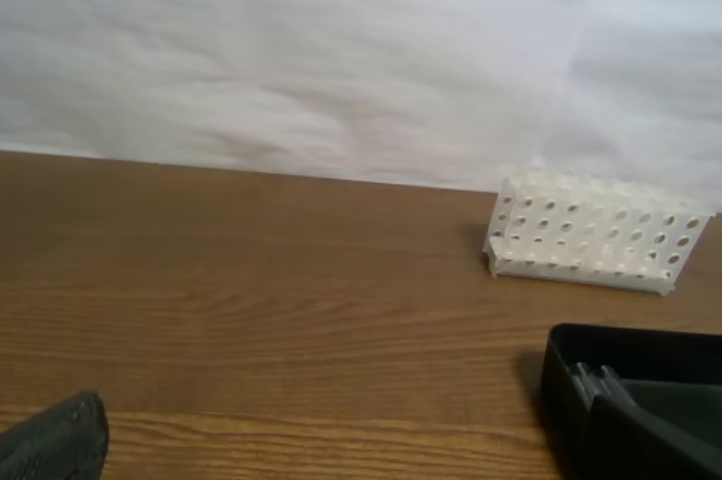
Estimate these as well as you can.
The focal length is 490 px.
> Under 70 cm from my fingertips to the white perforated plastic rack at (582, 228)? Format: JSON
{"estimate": true}
